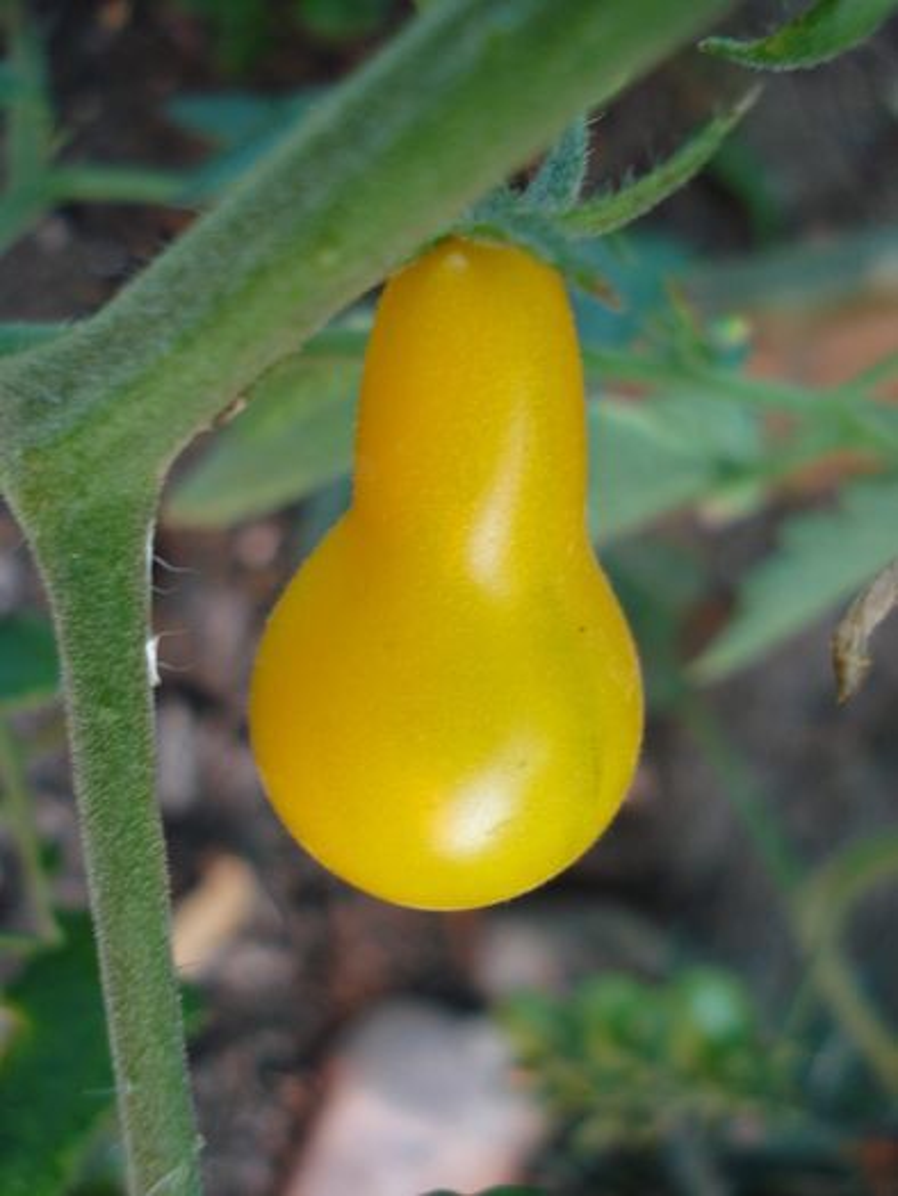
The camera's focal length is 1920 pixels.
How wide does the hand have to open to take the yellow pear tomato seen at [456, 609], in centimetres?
2.3 cm
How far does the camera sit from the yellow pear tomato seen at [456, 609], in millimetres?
131 mm
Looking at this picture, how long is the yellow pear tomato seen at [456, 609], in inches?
1.8 in
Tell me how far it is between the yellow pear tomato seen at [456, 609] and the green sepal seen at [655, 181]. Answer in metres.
0.031 m
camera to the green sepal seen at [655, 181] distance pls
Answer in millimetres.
123 mm
